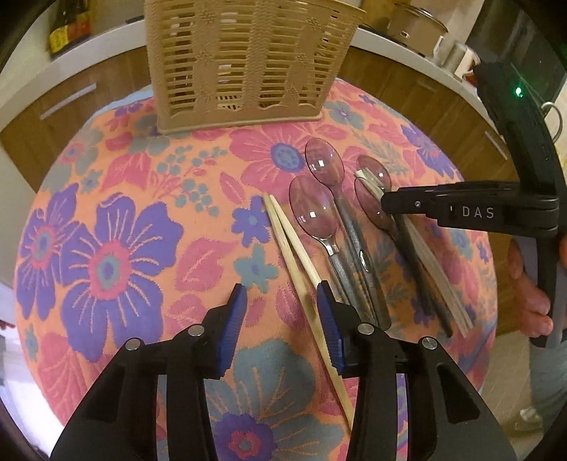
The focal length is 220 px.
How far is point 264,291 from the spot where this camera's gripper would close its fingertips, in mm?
12

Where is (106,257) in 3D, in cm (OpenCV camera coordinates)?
(-12.6, 1.6, 11.7)

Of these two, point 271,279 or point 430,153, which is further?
point 430,153

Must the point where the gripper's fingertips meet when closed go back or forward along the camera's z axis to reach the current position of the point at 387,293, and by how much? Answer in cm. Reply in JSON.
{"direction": "forward", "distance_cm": 1.9}

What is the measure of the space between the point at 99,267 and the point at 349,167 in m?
0.233

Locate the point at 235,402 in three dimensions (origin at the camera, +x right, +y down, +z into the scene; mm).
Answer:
(-28, 98, 98)

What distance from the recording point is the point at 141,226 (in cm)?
13.3

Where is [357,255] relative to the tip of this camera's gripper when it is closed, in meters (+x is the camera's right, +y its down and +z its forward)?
(0.056, -0.020, 0.026)

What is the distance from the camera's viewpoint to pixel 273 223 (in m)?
0.153

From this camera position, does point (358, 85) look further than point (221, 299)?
Yes

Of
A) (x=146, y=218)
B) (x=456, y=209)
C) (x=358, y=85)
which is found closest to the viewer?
(x=456, y=209)

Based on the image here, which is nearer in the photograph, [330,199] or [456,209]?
[456,209]

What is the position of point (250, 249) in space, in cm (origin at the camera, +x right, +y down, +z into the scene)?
(-2.2, 0.9, 14.3)

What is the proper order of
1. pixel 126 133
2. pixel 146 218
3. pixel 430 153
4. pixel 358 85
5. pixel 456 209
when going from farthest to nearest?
pixel 358 85 → pixel 430 153 → pixel 126 133 → pixel 146 218 → pixel 456 209

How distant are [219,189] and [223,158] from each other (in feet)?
0.113

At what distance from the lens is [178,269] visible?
0.127 meters

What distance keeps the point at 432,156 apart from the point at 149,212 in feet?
1.214

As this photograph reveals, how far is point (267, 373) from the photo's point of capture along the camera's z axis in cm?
11.0

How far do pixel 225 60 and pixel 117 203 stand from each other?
145mm

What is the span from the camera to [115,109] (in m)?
0.183

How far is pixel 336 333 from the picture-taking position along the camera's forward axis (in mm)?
72

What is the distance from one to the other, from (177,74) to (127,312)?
184 millimetres

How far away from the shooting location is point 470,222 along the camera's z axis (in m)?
0.089

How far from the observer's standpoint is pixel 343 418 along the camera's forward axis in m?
0.102

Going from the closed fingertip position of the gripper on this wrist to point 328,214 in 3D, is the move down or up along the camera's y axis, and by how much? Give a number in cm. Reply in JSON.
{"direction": "up", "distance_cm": 5.1}

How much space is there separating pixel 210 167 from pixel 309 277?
0.118 m

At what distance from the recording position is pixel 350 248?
0.522 ft
